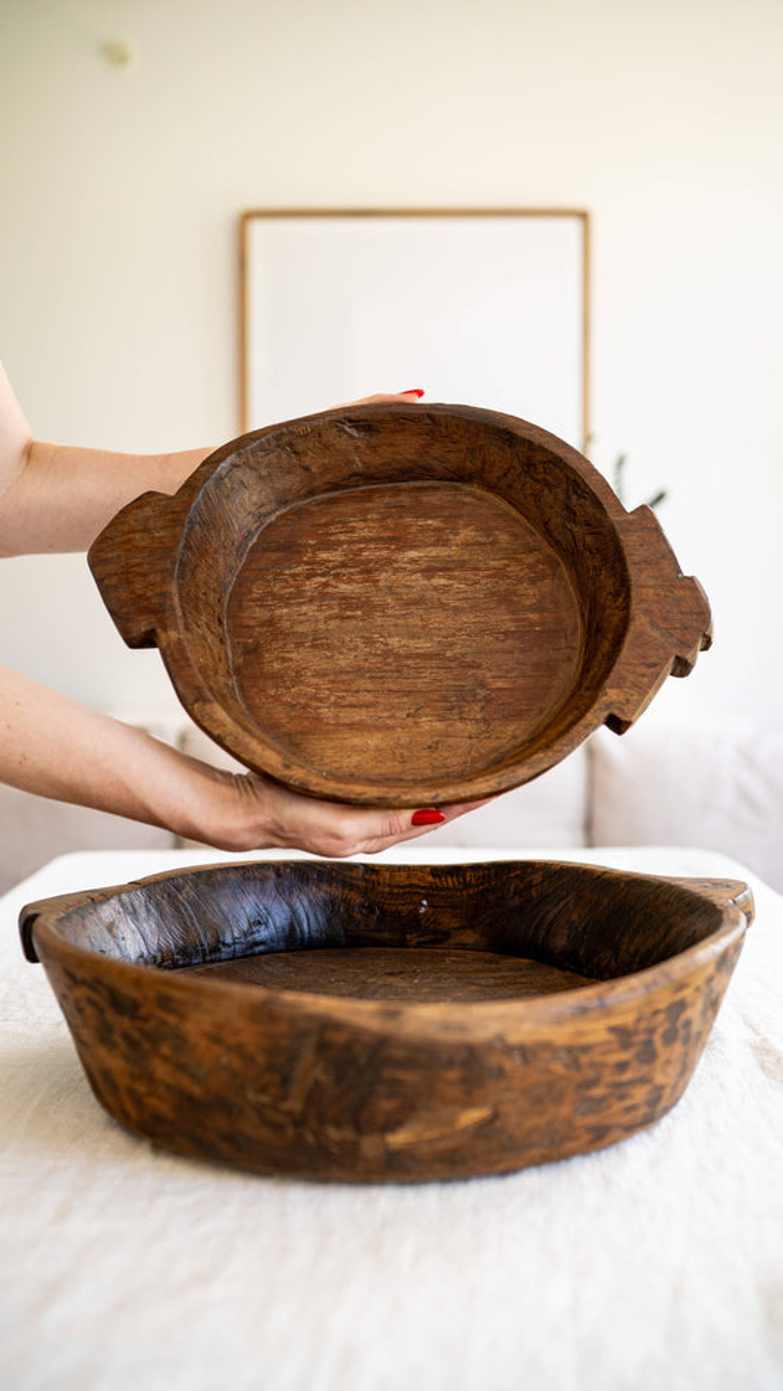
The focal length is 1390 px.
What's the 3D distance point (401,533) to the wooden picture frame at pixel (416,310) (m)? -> 1.5 m
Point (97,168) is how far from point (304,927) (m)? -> 1.8 m
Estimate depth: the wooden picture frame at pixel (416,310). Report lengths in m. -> 2.3 m
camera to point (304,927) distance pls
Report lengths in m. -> 0.9 m
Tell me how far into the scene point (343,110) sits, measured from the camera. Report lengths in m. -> 2.3 m
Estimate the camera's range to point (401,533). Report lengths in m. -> 0.9 m
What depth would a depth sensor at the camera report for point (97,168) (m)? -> 2.3 m
